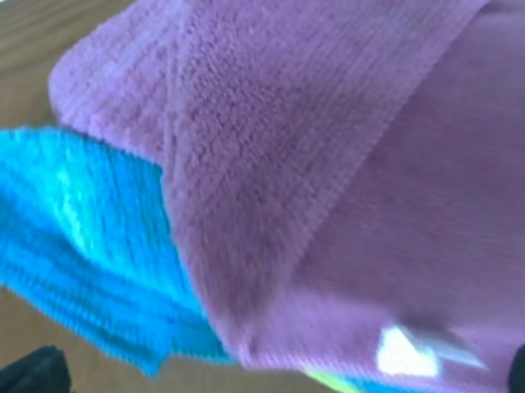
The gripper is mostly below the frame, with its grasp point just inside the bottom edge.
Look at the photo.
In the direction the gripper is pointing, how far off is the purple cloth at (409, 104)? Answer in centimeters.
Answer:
9.2 centimeters
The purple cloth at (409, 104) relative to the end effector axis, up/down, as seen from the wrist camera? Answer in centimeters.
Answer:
3.4 centimeters up
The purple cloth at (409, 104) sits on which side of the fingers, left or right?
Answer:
Right
